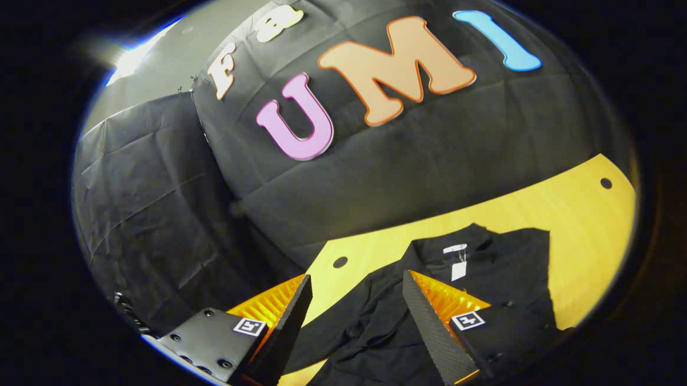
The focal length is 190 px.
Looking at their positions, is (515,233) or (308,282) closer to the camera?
(308,282)

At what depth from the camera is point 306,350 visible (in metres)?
0.256

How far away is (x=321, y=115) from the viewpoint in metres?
0.552

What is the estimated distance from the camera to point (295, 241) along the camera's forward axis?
86.6 centimetres

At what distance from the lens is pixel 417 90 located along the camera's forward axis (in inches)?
16.28

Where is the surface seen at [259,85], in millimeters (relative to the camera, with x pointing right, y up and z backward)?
(-309, 460, -570)

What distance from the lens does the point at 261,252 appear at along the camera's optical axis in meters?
0.903

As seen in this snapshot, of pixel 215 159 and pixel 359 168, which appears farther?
pixel 215 159

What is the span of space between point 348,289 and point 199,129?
1.051 m

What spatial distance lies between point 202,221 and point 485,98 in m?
1.186

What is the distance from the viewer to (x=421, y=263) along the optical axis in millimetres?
349

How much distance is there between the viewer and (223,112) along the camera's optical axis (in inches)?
26.26

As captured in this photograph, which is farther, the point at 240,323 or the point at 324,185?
the point at 324,185

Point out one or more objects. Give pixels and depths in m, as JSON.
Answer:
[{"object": "garment", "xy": [495, 276], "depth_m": 0.208}]

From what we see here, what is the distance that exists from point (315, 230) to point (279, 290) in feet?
2.264

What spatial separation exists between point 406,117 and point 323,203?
43.6 cm

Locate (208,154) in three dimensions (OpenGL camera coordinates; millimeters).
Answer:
(-680, 239, -793)

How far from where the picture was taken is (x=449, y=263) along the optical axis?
1.019 feet
